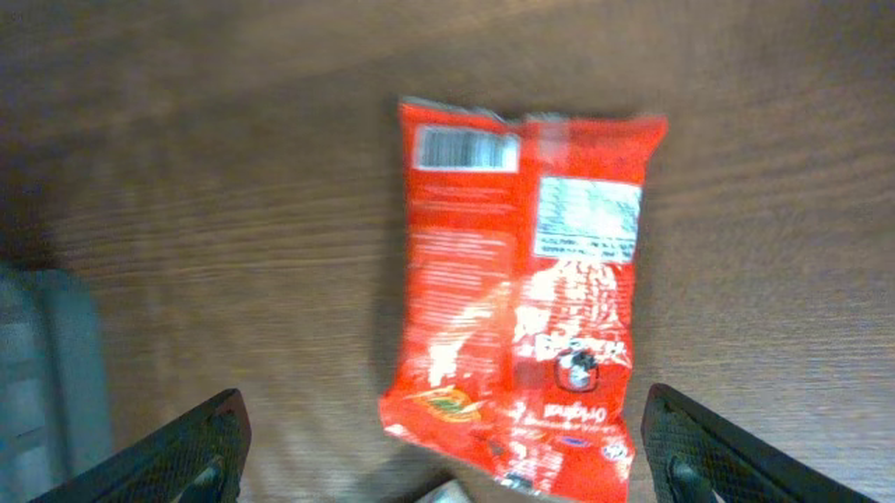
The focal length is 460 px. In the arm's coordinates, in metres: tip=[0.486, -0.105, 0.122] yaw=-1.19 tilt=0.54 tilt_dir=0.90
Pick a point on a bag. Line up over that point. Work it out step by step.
Bag: pixel (505, 397)
Spot straight below the gripper: (509, 338)
Gap right in the image: about -0.002 m
Gap up in the image: about -0.024 m
Image right, in the arm's axes = (cos(yaw), sin(yaw)) = (cos(-1.19), sin(-1.19)) = (0.372, -0.928)
Image up, in the arm's axes = (-sin(yaw), cos(yaw)) = (0.928, 0.372)
Move = gap right * image right + gap up * image up = -0.002 * (0.372, -0.928) + (-0.024) * (0.928, 0.372) = (-0.023, -0.007) m
Goal = tip + move = (0.486, -0.105) + (-0.023, -0.007) = (0.463, -0.112) m
Length of the move = sqrt((-0.023)^2 + (-0.007)^2) = 0.024 m
Already lined up (within 0.02 m)? 0.024 >= 0.02, so no
